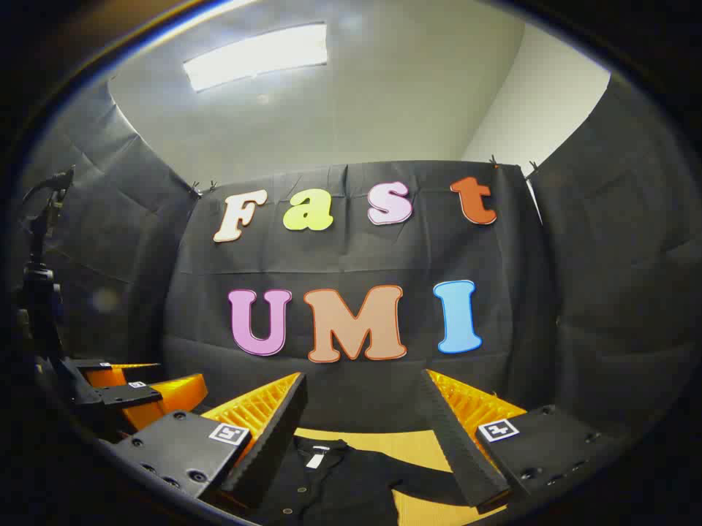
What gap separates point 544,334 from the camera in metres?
0.715

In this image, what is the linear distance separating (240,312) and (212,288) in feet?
0.730

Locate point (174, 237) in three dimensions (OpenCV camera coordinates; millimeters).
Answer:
(-1005, -199, 1098)

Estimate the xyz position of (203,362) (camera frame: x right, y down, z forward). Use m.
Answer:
(-0.675, 0.489, 0.847)

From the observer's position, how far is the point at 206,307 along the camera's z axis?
95.8cm

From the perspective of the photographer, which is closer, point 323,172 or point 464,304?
point 464,304

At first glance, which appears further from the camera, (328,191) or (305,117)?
(305,117)

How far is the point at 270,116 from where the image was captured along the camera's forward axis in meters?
1.723

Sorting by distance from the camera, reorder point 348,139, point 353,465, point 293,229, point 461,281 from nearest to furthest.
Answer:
1. point 353,465
2. point 461,281
3. point 293,229
4. point 348,139

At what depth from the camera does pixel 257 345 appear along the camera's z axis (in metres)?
0.860

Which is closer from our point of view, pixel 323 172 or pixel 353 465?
pixel 353 465

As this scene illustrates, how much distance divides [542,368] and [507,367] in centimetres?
19.7

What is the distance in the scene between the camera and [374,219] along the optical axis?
1032 millimetres

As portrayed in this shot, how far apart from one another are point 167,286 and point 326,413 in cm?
108.3

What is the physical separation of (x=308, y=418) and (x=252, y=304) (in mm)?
578

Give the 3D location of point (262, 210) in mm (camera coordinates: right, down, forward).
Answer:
(-448, -314, 1144)

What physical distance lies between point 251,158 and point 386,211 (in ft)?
6.558

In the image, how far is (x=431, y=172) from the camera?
3.621 ft

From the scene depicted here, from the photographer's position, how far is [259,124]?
1794 millimetres

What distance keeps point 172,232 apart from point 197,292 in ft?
1.502

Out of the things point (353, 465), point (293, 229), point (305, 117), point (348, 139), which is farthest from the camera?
point (348, 139)

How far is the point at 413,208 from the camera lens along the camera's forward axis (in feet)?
3.363

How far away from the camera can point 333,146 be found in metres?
2.220
